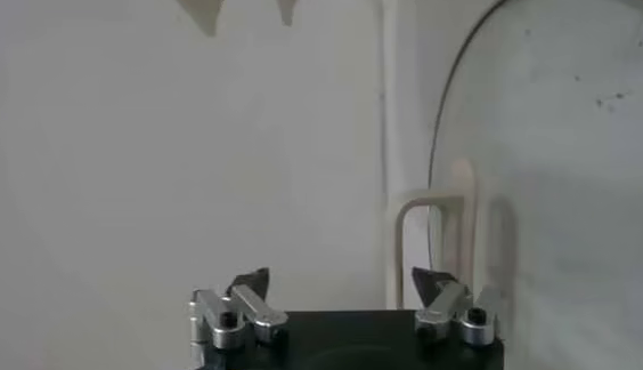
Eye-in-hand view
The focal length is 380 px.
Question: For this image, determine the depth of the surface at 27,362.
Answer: Maybe 66.1 cm.

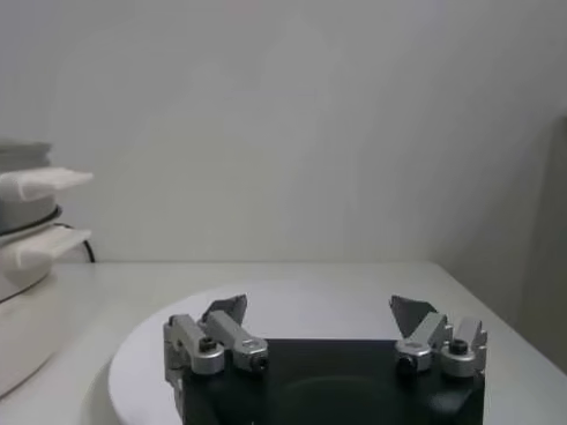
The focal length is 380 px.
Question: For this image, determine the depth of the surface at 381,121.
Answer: Maybe 66.0 cm.

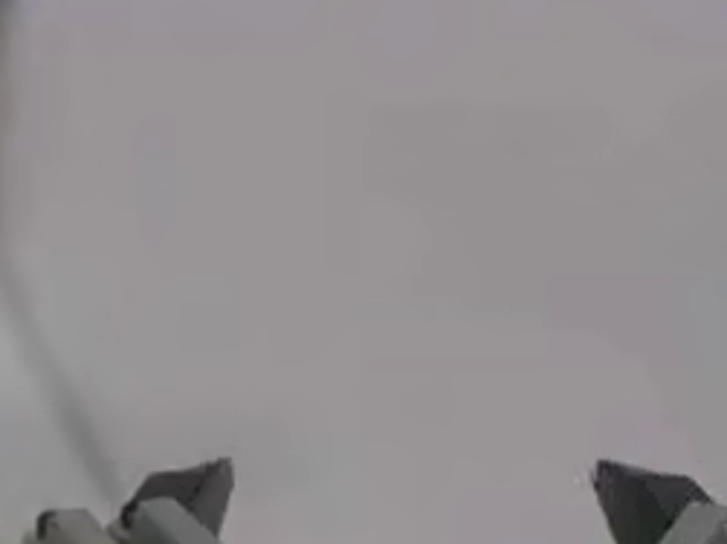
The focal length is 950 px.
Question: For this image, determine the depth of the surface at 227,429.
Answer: Maybe 61.6 cm.

